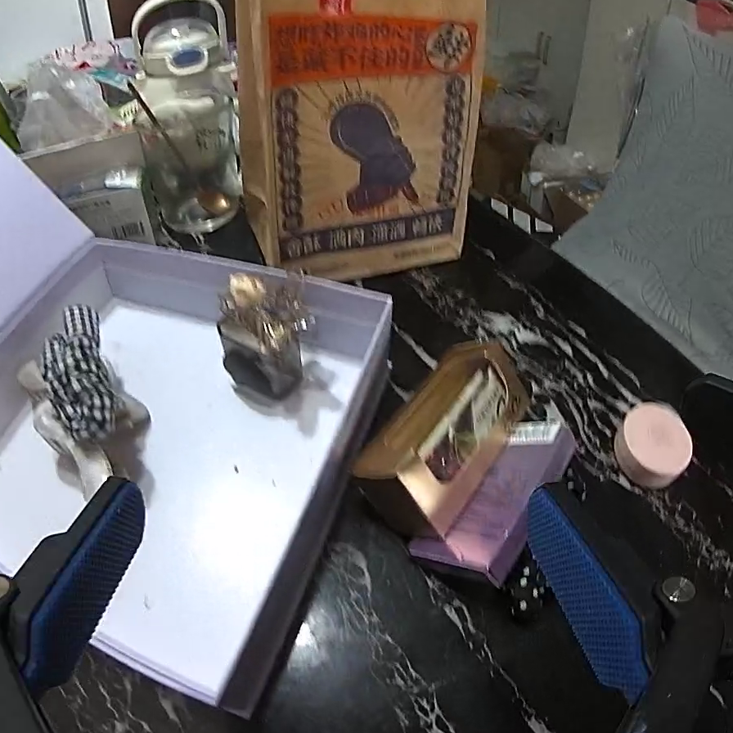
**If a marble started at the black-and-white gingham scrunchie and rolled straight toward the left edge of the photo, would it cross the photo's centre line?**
No.

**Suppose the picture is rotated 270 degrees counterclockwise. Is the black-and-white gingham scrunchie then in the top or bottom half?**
Top.

